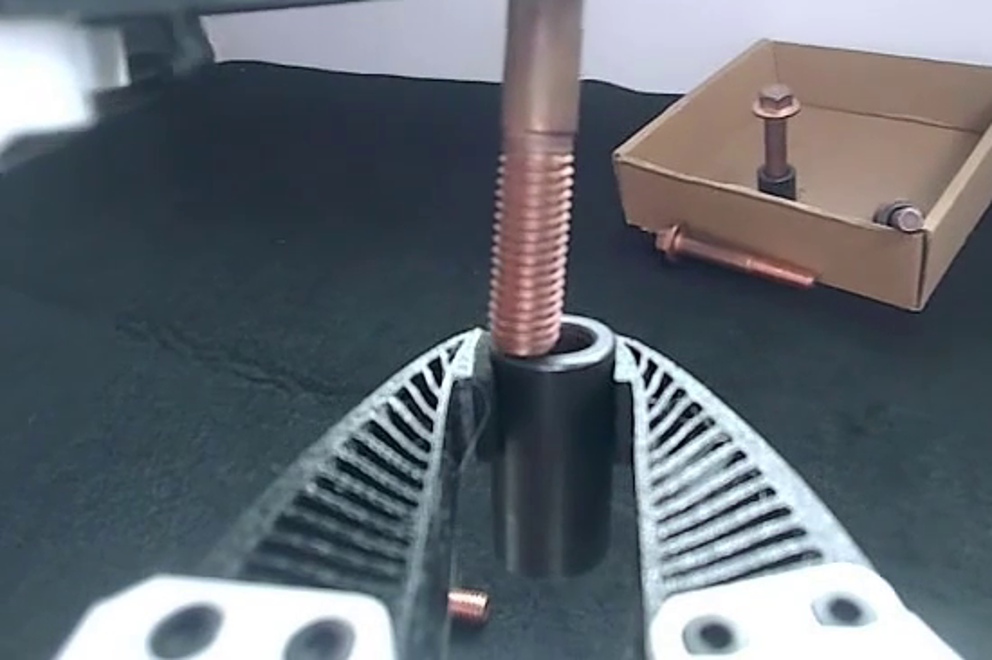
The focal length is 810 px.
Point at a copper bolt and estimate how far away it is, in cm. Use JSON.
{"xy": [671, 240], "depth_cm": 41.4}
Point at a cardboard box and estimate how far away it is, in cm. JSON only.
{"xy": [927, 132], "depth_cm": 49.1}
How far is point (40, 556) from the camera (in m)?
0.307
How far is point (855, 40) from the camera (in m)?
0.548
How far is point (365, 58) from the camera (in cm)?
75.4
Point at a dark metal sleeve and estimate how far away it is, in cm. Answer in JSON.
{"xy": [554, 410], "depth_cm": 12.2}
